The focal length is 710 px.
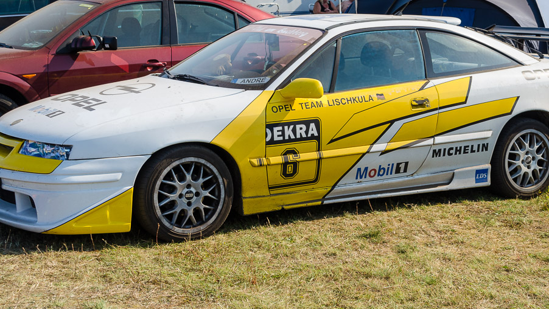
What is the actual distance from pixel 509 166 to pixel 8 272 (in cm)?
373

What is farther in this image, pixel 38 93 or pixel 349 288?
pixel 38 93

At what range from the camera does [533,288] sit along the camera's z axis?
3.92 m

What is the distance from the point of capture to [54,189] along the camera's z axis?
13.8 feet

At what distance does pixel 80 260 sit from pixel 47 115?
1.00 m

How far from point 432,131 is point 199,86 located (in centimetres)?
172

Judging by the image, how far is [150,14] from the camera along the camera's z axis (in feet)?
22.8

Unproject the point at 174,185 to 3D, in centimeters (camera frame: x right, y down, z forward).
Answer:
(-63, 19, 445)

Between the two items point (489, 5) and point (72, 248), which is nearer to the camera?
point (72, 248)

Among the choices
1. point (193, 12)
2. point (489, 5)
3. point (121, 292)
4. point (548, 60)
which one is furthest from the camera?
point (489, 5)

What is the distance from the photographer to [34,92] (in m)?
6.50

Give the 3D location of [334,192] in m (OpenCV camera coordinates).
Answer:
(0.42, 0.27, 4.94)

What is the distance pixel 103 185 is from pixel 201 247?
2.38ft

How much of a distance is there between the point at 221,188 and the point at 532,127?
8.55 ft

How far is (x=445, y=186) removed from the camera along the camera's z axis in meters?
5.33

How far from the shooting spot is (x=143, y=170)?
4360 mm

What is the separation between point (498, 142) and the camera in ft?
17.9

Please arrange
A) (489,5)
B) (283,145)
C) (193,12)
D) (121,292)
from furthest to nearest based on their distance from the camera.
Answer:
(489,5), (193,12), (283,145), (121,292)

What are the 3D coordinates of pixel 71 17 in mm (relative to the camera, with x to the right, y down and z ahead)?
(-1930, -1306, 6755)

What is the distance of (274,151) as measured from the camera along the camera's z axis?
184 inches

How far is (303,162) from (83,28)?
2.99 meters

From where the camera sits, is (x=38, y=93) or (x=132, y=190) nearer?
(x=132, y=190)

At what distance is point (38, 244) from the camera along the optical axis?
4.49 m
